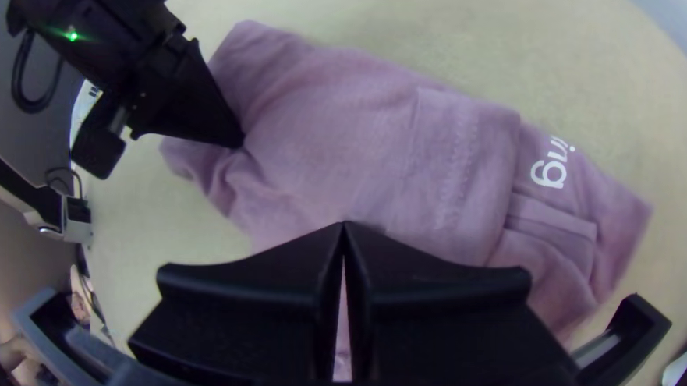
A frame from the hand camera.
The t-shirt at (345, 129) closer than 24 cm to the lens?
Yep.
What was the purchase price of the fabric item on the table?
The photo cannot show that.
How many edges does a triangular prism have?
A triangular prism has nine edges.
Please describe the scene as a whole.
A crumpled, partly folded mauve cloth lies on a pale, light-coloured surface. A black robotic gripper with a small green light reaches in from the upper left and meets the cloth, while the dark jaws of a second gripper occupy the bottom of the view. Cables and other blurred items are visible beyond the surface on the left.
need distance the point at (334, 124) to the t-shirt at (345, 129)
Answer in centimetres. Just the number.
0.7
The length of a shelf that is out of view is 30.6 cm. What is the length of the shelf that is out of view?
30.6 cm
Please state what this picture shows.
The picture shows a piece of mauve fabric with white lettering lying on a pale surface, with a black robotic gripper at its upper left corner and another black gripper in the foreground.
